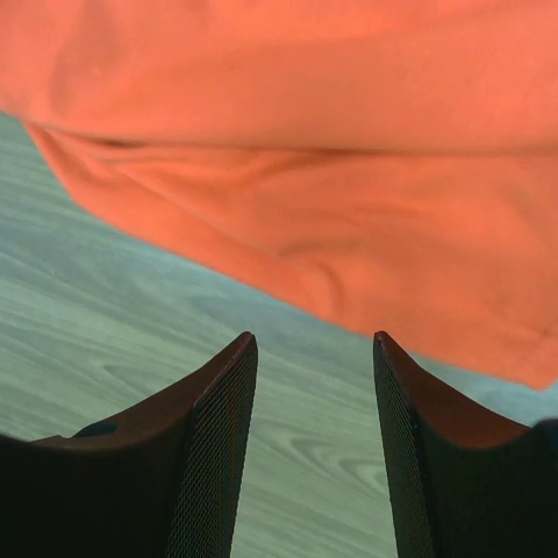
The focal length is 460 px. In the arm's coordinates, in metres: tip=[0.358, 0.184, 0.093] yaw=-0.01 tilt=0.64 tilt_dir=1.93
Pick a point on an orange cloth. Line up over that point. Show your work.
Orange cloth: pixel (463, 177)
Going straight down, the gripper lands at: (359, 278)
Gap right in the image ≈ 0.046 m
Gap up in the image ≈ 0.048 m
Image right, in the arm's axes = (cos(yaw), sin(yaw)) = (cos(-0.01), sin(-0.01)) = (1.000, -0.010)
Image up, in the arm's axes = (-sin(yaw), cos(yaw)) = (0.010, 1.000)
Move = gap right × image right + gap up × image up = 0.046 × (1.000, -0.010) + 0.048 × (0.010, 1.000) = (0.046, 0.048) m
New position = tip + move = (0.358, 0.184) + (0.046, 0.048) = (0.404, 0.232) m
Distance to move = √(0.046² + 0.048²) = 0.066 m
Lined up before moving (within 0.02 m)? 0.066 ≥ 0.02, so no
